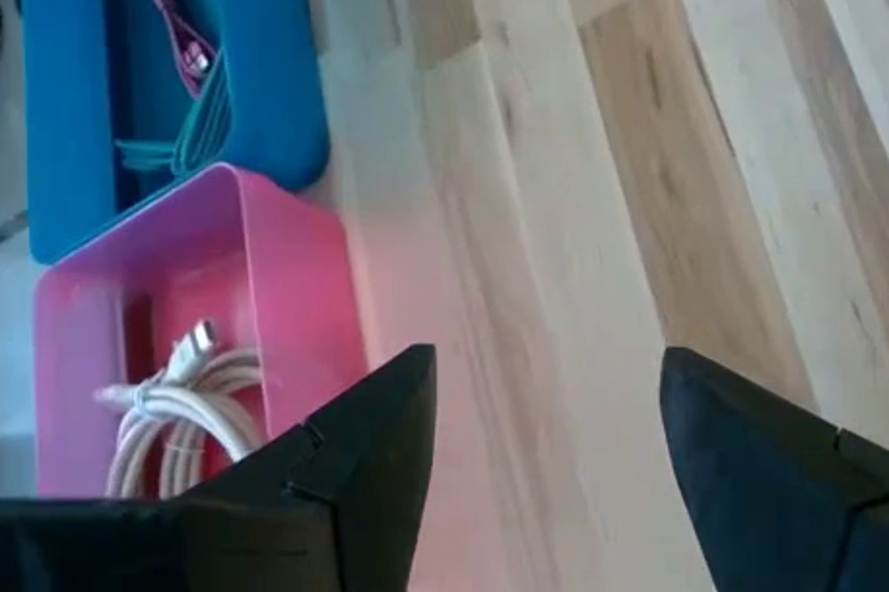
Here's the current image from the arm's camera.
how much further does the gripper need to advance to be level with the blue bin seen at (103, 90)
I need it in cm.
~34.3 cm

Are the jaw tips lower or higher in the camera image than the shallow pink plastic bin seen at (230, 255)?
Lower

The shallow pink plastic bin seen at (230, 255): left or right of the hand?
Left

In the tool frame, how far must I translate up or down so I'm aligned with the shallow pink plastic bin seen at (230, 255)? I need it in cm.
Down 5.8 cm

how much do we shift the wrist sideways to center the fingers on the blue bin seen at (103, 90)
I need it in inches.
Left 11.0 in

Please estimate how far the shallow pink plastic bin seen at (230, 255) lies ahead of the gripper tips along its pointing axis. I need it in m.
~0.251 m

